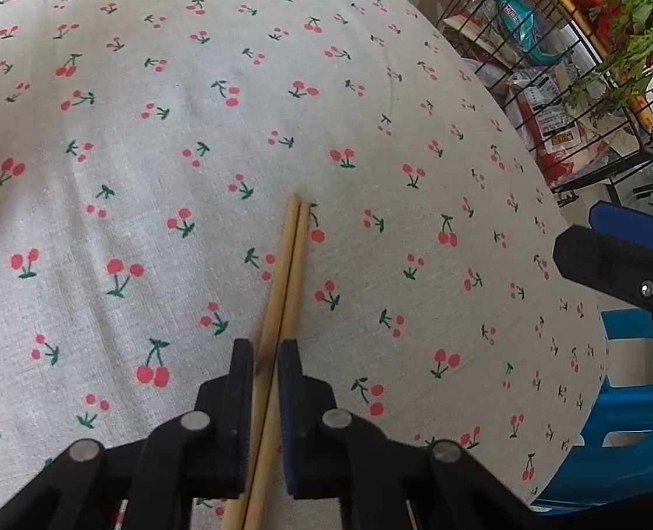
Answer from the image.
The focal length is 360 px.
* **farther from lens, the cherry-print tablecloth @ (176, 70) or point (71, 235):** the cherry-print tablecloth @ (176, 70)
